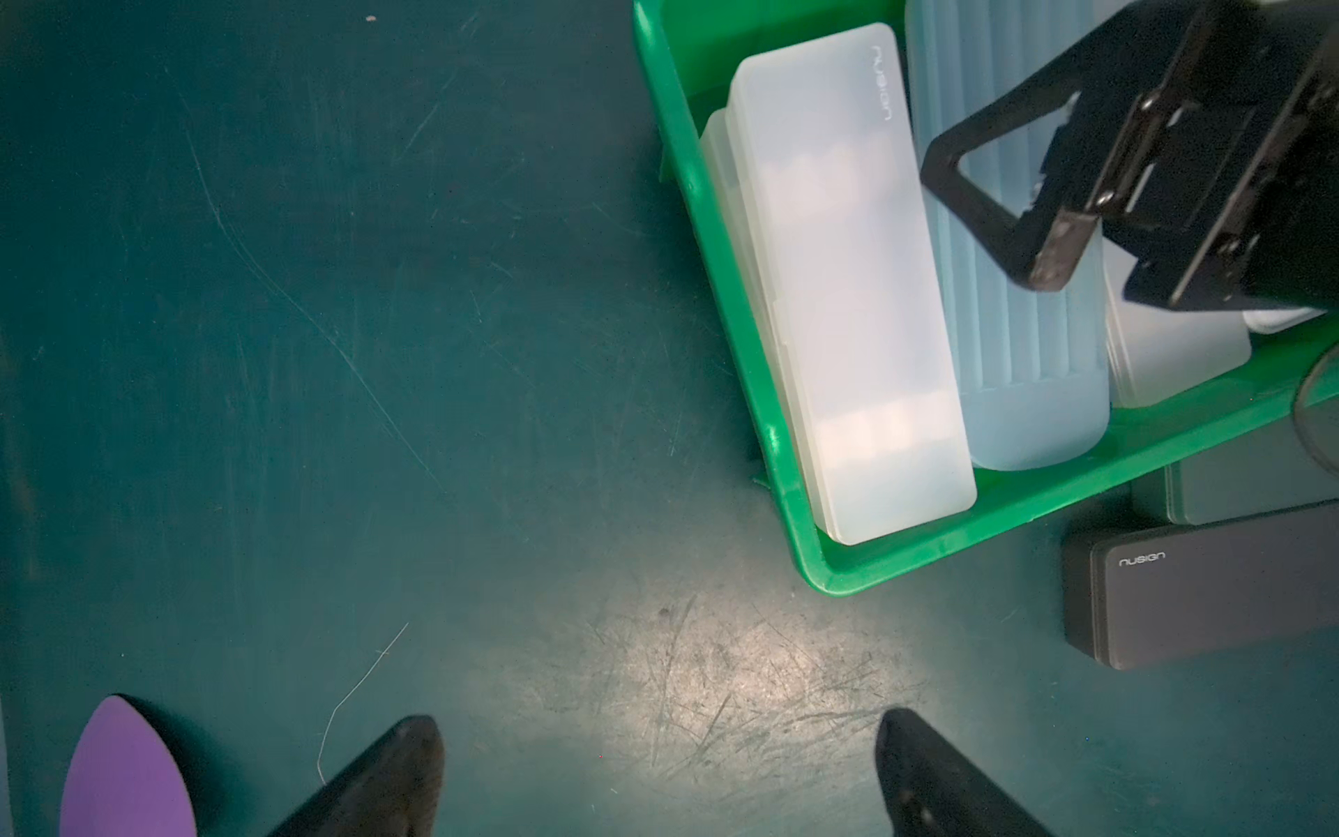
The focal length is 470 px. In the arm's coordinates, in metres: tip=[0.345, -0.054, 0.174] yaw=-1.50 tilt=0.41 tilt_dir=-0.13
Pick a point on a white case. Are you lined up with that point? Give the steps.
White case: pixel (849, 291)
Spot straight below the gripper: (639, 508)
Error right in the image ~ 0.089 m
Error up in the image ~ 0.099 m
Image right, in the arm's axes = (cos(yaw), sin(yaw)) = (cos(-1.50), sin(-1.50)) = (0.071, -0.997)
Image up, in the arm's axes = (-sin(yaw), cos(yaw)) = (0.997, 0.071)
Move = error right * image right + error up * image up = 0.089 * (0.071, -0.997) + 0.099 * (0.997, 0.071) = (0.105, -0.082) m
Target = tip + move = (0.345, -0.054) + (0.105, -0.082) = (0.450, -0.136) m
Distance to move = sqrt(0.105**2 + (-0.082)**2) = 0.133 m
Lined up (within 0.02 m)? 0.133 >= 0.02, so no
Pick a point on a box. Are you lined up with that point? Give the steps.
Box: pixel (1016, 507)
Spot straight below the gripper: (639, 508)
Error right in the image ~ 0.167 m
Error up in the image ~ 0.010 m
Image right, in the arm's axes = (cos(yaw), sin(yaw)) = (cos(-1.50), sin(-1.50)) = (0.071, -0.997)
Image up, in the arm's axes = (-sin(yaw), cos(yaw)) = (0.997, 0.071)
Move = error right * image right + error up * image up = 0.167 * (0.071, -0.997) + 0.010 * (0.997, 0.071) = (0.022, -0.166) m
Target = tip + move = (0.345, -0.054) + (0.022, -0.166) = (0.367, -0.220) m
Distance to move = sqrt(0.022**2 + (-0.166)**2) = 0.167 m
Lined up (within 0.02 m)? 0.167 >= 0.02, so no
